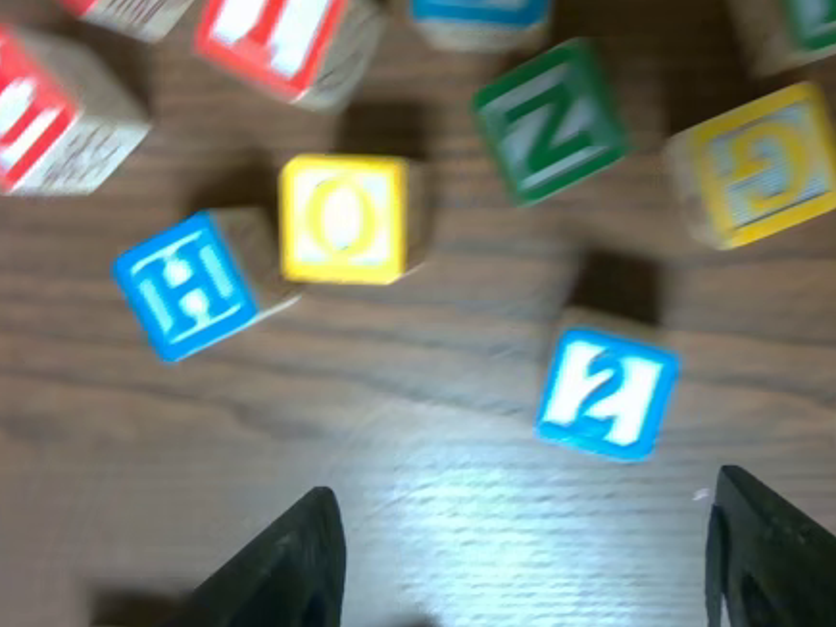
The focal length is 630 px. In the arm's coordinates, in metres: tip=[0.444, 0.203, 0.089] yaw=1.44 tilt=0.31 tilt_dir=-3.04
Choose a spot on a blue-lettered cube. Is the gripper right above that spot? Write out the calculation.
Blue-lettered cube: pixel (198, 279)
Going straight down, the gripper lands at: (530, 410)
Gap right in the image: about -0.085 m
Gap up in the image: about 0.032 m
Image right, in the arm's axes = (cos(yaw), sin(yaw)) = (cos(1.44), sin(1.44)) = (0.130, 0.991)
Image up, in the arm's axes = (-sin(yaw), cos(yaw)) = (-0.991, 0.130)
Move = gap right * image right + gap up * image up = -0.085 * (0.130, 0.991) + 0.032 * (-0.991, 0.130) = (-0.043, -0.080) m
Target = tip + move = (0.444, 0.203) + (-0.043, -0.080) = (0.401, 0.123) m
Distance to move = sqrt((-0.043)^2 + (-0.080)^2) = 0.091 m
Lined up (within 0.02 m)? 0.091 >= 0.02, so no
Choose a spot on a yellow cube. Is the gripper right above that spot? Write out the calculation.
Yellow cube: pixel (758, 166)
Going straight down, the gripper lands at: (530, 410)
Gap right in the image: about 0.053 m
Gap up in the image: about 0.060 m
Image right, in the arm's axes = (cos(yaw), sin(yaw)) = (cos(1.44), sin(1.44)) = (0.130, 0.991)
Image up, in the arm's axes = (-sin(yaw), cos(yaw)) = (-0.991, 0.130)
Move = gap right * image right + gap up * image up = 0.053 * (0.130, 0.991) + 0.060 * (-0.991, 0.130) = (-0.053, 0.060) m
Target = tip + move = (0.444, 0.203) + (-0.053, 0.060) = (0.391, 0.263) m
Distance to move = sqrt((-0.053)^2 + 0.060^2) = 0.080 m
Lined up (within 0.02 m)? 0.080 >= 0.02, so no
